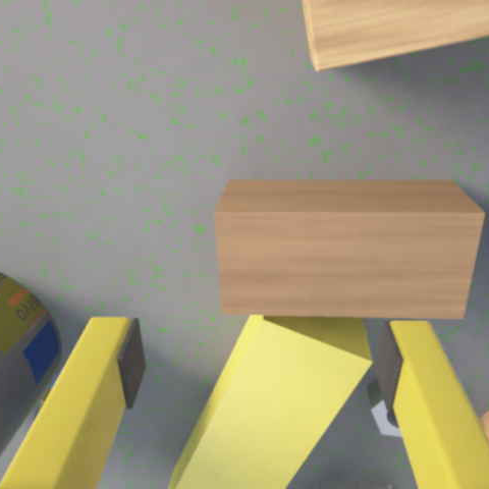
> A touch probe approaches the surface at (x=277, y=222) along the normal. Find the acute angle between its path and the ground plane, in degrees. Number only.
90
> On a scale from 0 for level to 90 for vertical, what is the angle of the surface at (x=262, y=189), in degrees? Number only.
90
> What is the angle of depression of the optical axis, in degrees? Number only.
63
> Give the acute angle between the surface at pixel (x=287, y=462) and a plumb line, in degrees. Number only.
90
